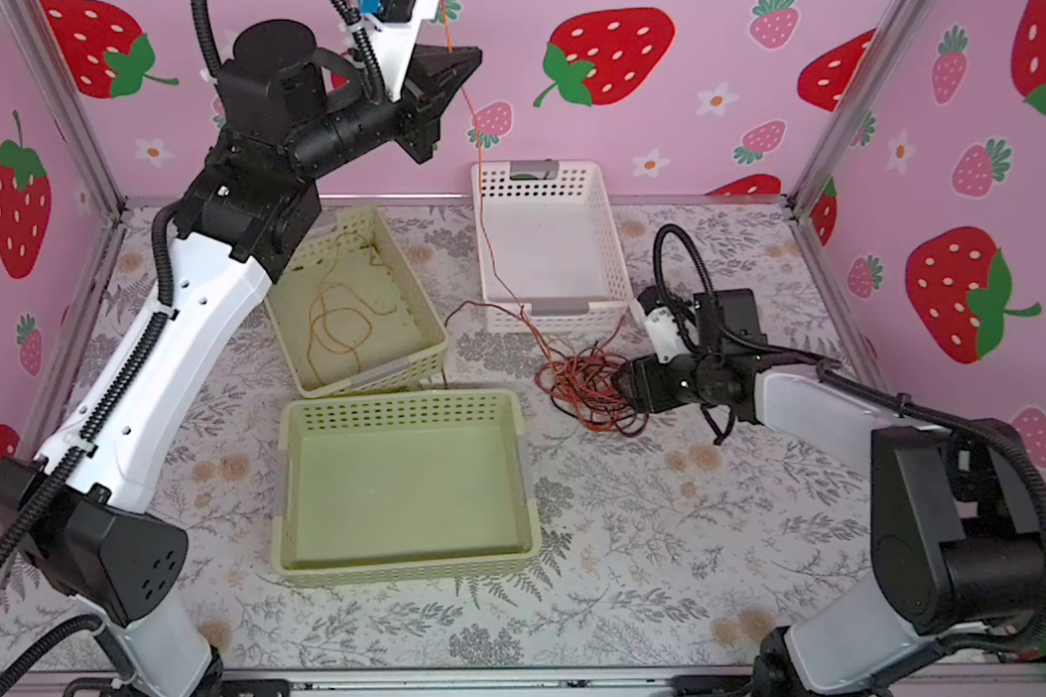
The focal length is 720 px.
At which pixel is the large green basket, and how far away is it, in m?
(373, 486), 0.917 m
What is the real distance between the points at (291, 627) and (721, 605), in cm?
49.2
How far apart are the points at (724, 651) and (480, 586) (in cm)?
27.4
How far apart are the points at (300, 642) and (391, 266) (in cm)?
53.2
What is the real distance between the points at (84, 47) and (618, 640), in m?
1.044
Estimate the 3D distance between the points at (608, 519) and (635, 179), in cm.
59.3
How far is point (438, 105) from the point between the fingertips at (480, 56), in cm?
9.6
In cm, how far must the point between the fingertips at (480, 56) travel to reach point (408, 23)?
11.2
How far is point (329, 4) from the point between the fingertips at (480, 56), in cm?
16.3
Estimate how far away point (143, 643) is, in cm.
54.8
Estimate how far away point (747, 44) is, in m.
1.051
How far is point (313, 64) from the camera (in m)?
0.496
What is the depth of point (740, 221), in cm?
121.6
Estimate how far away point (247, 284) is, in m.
0.495
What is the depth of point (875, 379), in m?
1.069
